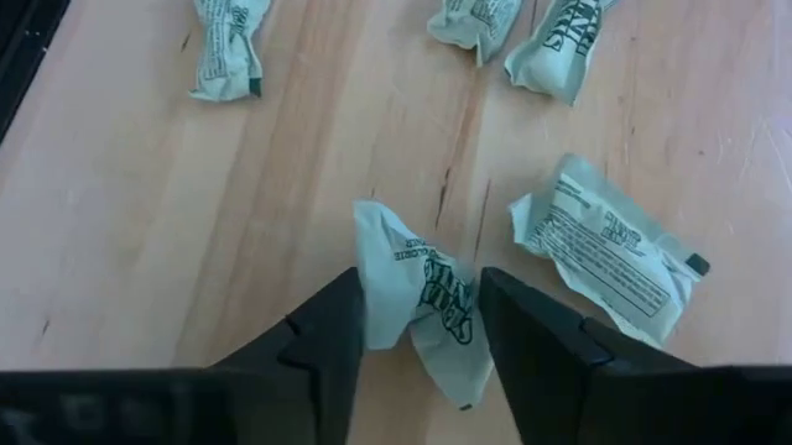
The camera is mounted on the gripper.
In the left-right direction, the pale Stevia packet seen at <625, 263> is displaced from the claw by 5.1 centimeters right.
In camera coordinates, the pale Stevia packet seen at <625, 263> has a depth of 10.6 centimeters.
